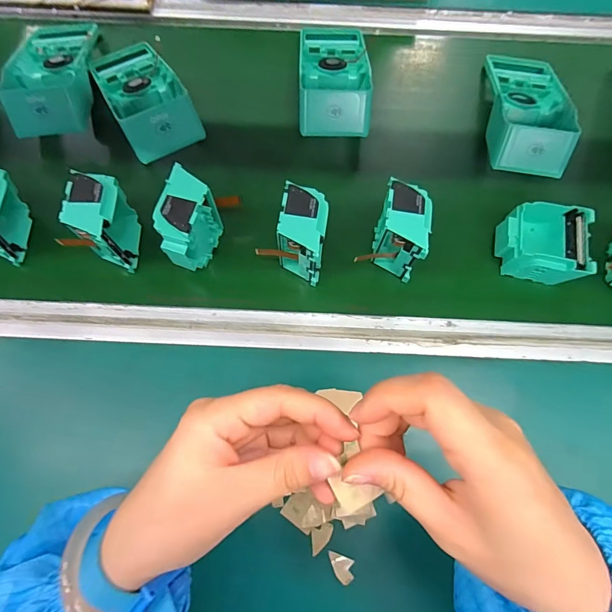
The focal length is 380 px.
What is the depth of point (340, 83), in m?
0.43
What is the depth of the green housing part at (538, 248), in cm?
39.9
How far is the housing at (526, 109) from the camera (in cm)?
44.7
